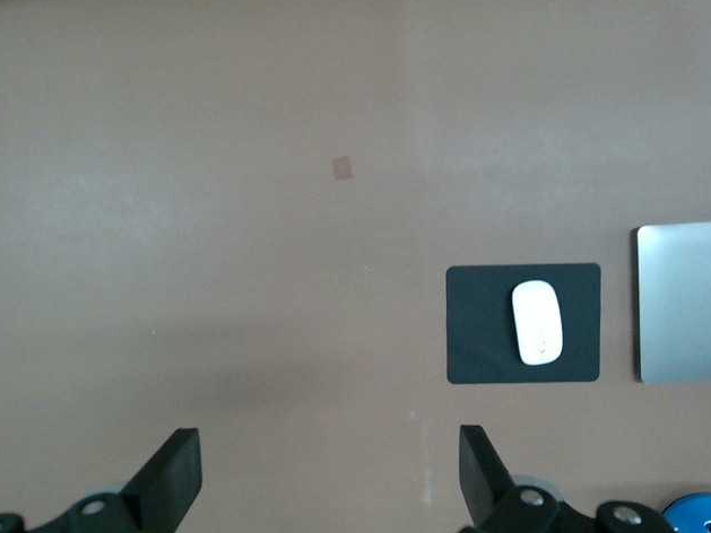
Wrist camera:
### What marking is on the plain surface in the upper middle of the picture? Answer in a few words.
A small brownish square

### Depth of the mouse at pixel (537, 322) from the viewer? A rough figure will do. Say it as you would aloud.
Fifty-seven centimetres

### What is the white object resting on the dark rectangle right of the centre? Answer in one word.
Mouse

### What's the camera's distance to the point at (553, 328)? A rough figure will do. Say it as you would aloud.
Fifty-seven centimetres

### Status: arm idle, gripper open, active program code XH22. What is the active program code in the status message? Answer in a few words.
Program code XH22

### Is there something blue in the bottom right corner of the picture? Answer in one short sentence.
Yes, there is something blue in the bottom right corner.

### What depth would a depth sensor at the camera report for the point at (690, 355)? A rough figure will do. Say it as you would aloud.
Fifty-eight centimetres

